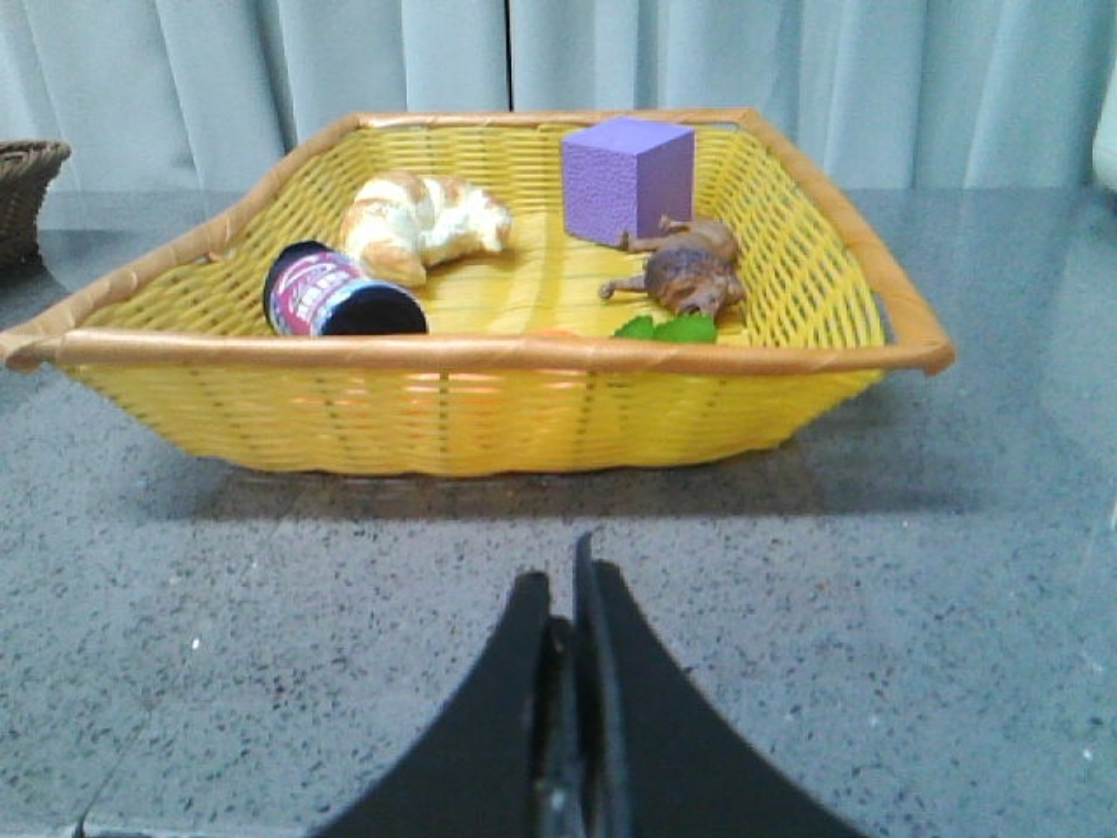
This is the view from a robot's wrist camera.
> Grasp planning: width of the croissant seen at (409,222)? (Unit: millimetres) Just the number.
92
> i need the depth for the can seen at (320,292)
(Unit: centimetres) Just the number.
35.0
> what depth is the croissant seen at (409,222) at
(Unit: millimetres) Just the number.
480
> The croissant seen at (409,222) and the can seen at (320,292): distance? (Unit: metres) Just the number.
0.142
